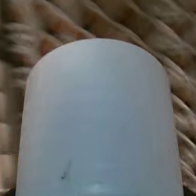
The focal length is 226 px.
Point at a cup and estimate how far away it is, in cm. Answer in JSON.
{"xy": [96, 125], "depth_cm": 7.5}
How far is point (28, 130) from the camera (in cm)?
8.6
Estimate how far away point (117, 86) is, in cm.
8.1
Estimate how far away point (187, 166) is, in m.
0.329
